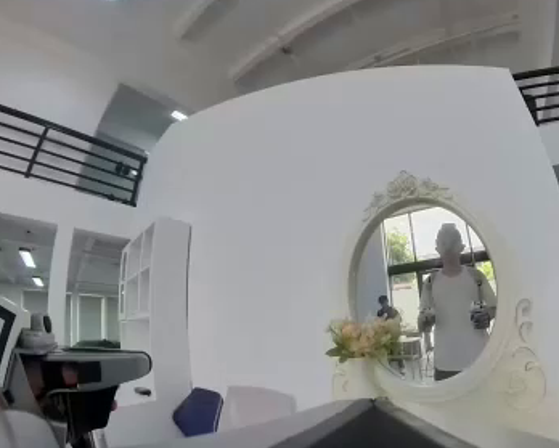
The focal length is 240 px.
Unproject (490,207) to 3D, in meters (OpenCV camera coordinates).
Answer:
(0.572, -0.078, 0.517)

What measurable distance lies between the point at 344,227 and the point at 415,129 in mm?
444

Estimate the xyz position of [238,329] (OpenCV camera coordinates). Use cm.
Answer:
(-22.4, 50.5, 116.9)

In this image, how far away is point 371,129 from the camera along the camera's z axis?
920mm

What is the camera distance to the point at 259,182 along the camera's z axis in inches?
53.12

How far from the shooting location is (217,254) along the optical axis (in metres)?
1.476

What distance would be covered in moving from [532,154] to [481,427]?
2.740ft

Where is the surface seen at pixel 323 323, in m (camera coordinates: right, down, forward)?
(0.139, 0.342, 0.789)

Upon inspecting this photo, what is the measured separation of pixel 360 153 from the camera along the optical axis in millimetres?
912

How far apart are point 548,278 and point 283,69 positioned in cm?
551.5

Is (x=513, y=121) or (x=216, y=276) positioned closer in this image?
(x=513, y=121)

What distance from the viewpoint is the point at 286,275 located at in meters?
0.995

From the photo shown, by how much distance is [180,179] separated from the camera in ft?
7.412

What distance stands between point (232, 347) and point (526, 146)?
1499 mm

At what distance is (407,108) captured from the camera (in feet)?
2.768

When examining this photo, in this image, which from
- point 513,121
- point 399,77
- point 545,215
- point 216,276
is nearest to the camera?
point 545,215

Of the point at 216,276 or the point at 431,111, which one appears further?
the point at 216,276

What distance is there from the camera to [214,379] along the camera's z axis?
1.251 m

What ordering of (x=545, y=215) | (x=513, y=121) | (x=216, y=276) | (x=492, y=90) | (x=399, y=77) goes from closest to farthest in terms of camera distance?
(x=545, y=215)
(x=513, y=121)
(x=492, y=90)
(x=399, y=77)
(x=216, y=276)

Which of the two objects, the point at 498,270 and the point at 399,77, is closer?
the point at 498,270

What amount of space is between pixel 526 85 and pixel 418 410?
11.235 feet

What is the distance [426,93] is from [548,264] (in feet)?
2.530

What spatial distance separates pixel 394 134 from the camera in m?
0.837
